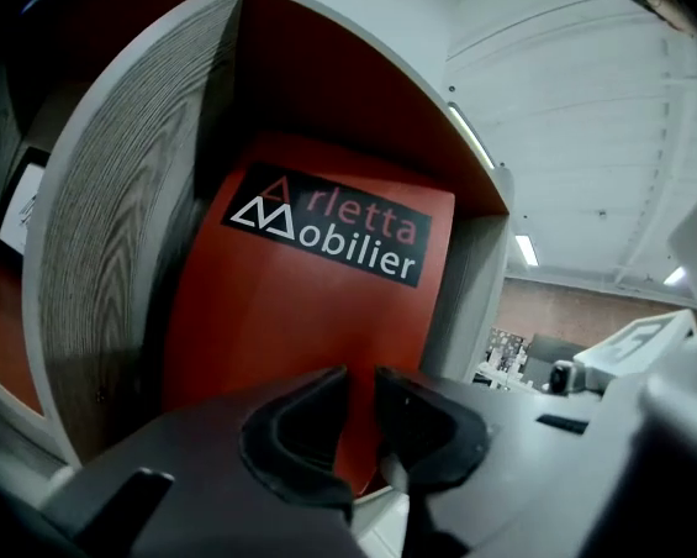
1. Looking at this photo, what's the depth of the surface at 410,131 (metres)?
approximately 0.10 m
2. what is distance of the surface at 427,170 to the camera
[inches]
approximately 5 in
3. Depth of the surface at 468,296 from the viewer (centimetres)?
approximately 16 cm
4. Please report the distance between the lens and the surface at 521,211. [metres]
approximately 2.09 m
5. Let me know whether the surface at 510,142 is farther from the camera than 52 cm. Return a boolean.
true
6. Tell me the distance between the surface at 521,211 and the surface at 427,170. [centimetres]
approximately 336 cm
